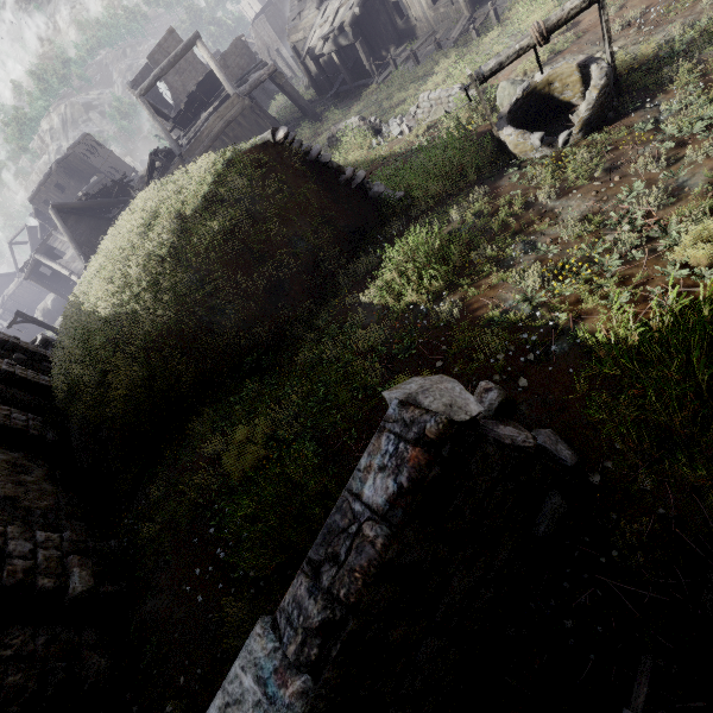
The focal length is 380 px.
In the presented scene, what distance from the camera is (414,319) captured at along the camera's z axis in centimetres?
611

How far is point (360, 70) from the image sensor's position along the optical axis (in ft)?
80.1

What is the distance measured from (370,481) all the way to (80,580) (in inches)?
199

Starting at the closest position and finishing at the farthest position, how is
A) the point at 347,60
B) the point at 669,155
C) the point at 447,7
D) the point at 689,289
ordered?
the point at 689,289 → the point at 669,155 → the point at 447,7 → the point at 347,60

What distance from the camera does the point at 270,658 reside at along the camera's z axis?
1766mm

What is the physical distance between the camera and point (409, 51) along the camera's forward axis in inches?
763

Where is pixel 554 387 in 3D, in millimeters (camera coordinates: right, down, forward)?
(2162, 345, 4108)

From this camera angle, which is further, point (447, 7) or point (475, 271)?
point (447, 7)

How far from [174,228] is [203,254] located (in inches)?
31.4

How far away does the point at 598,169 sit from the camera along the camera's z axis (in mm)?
6164

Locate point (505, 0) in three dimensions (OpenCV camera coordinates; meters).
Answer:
(6.23, -14.79, 16.06)

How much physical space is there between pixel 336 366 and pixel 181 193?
548 cm

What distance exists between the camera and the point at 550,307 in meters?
4.91

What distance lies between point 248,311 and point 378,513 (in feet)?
20.7

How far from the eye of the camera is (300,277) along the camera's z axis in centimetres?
776

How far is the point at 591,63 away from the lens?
23.0 feet

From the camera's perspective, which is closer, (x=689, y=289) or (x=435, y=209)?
(x=689, y=289)

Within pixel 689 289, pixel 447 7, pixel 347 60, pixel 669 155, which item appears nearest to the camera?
pixel 689 289

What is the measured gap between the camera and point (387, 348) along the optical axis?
19.5 ft

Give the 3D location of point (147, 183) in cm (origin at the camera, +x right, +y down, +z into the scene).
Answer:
(-1227, -1019, 2284)

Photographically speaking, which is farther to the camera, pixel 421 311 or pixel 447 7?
pixel 447 7

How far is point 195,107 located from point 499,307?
99.9 ft

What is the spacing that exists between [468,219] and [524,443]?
5.45 m
